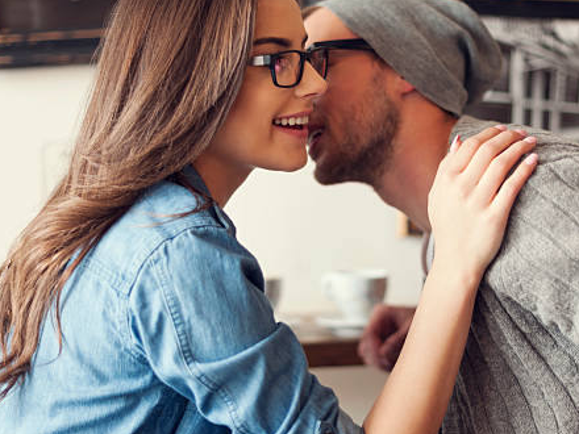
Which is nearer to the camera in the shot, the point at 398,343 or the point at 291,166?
the point at 291,166

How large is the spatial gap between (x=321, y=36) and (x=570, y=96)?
0.93m

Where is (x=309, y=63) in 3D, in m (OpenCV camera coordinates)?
(0.03, -0.23, 1.11)

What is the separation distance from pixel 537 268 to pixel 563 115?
49.6 inches

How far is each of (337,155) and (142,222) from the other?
1.70 feet

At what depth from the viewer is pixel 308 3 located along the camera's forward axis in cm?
177

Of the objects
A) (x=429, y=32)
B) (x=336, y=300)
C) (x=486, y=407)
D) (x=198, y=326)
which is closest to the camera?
(x=198, y=326)

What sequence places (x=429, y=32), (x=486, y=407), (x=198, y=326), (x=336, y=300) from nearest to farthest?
1. (x=198, y=326)
2. (x=486, y=407)
3. (x=429, y=32)
4. (x=336, y=300)

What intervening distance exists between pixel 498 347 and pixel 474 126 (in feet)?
1.04

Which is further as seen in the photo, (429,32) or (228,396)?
(429,32)

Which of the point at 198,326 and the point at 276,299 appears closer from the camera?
the point at 198,326

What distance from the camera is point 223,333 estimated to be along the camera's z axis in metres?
0.81

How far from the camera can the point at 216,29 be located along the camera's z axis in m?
0.94

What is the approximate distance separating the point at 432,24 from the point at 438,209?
487 millimetres

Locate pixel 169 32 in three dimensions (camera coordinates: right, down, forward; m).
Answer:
(-0.15, -0.23, 0.94)

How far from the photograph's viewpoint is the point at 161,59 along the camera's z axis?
937 millimetres

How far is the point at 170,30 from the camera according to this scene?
943mm

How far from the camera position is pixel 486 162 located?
0.90m

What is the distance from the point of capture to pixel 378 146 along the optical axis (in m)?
1.30

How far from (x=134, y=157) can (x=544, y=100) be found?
1.33 m

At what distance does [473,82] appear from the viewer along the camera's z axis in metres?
1.36

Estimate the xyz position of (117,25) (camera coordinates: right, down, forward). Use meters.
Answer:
(-0.23, -0.25, 1.01)

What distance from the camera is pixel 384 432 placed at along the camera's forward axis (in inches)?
34.7
